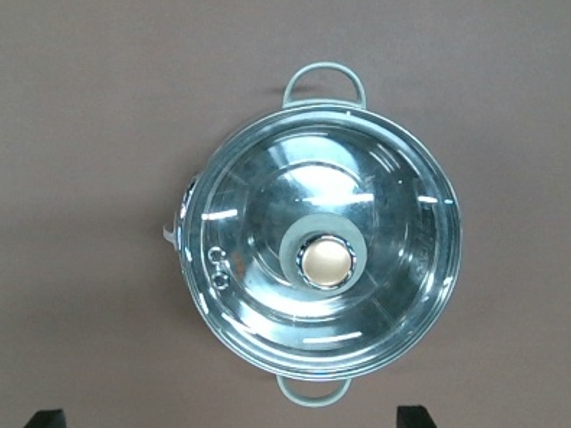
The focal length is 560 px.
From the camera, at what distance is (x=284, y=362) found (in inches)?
19.78

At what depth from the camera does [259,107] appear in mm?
592

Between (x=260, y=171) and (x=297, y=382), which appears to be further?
(x=297, y=382)

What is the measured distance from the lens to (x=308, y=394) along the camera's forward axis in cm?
61.8

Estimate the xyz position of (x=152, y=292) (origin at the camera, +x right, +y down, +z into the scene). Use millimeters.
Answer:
(-148, 88, 619)

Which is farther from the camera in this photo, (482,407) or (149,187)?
(482,407)

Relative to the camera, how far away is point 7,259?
610 millimetres

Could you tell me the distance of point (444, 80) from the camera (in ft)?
1.944

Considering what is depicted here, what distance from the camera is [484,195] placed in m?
0.612

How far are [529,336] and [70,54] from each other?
591 mm

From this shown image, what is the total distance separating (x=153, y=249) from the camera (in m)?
0.612

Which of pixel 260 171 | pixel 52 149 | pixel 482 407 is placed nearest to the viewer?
pixel 260 171

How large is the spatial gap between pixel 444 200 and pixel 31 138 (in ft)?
1.408

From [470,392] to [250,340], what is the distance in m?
0.294

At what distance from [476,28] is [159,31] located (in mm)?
330

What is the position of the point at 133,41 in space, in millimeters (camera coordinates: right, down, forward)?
(-159, -181, 579)

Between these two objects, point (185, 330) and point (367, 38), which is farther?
point (185, 330)

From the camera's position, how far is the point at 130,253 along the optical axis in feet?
2.009

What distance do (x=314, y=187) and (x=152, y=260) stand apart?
0.646ft

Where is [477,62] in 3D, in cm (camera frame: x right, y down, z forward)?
(20.1, -15.9, 59.1)

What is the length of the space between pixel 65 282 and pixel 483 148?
480 mm

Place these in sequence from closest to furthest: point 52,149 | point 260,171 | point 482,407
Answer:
point 260,171, point 52,149, point 482,407

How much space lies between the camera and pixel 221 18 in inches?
22.73
